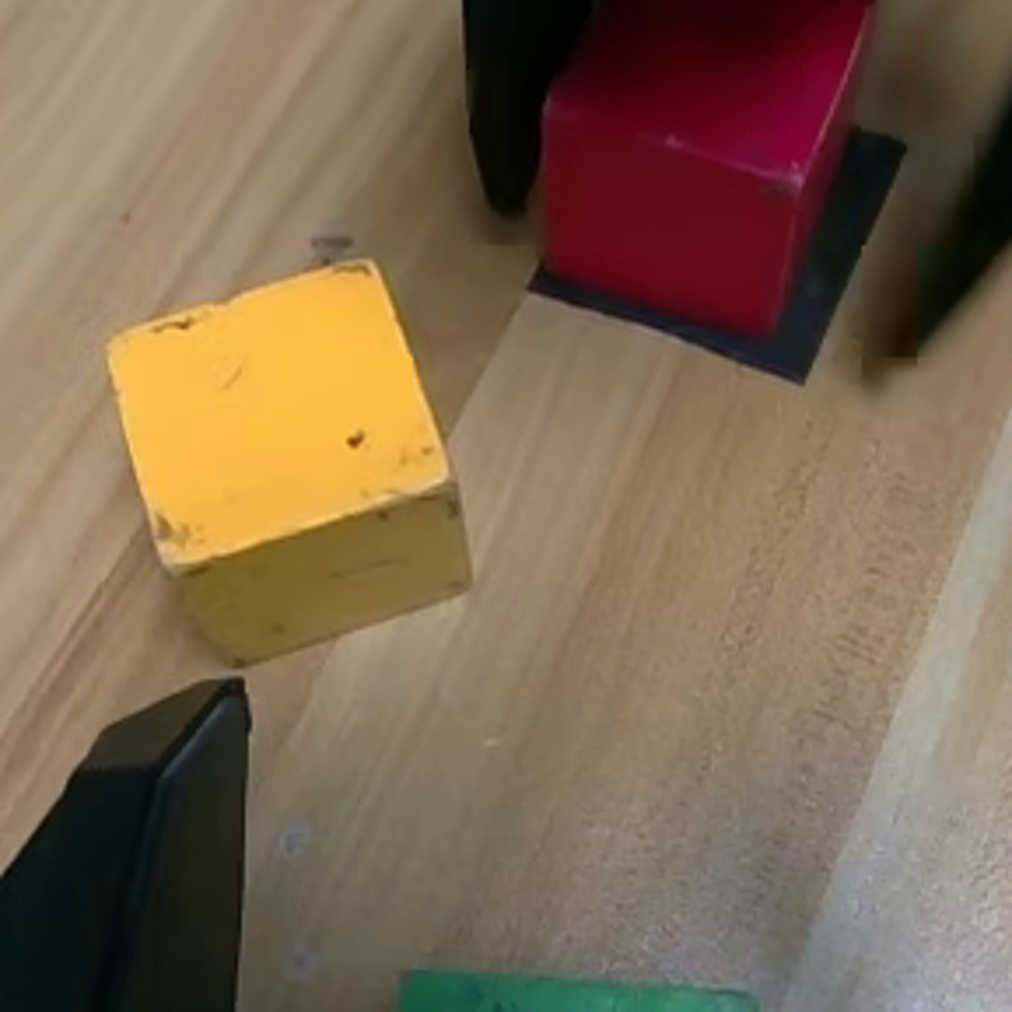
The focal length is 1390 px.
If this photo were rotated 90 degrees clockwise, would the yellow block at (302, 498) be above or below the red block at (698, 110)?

Above

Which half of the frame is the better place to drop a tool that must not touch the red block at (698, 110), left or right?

Left

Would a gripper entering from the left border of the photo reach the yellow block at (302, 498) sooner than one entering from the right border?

Yes

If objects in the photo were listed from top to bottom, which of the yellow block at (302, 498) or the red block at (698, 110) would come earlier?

The red block

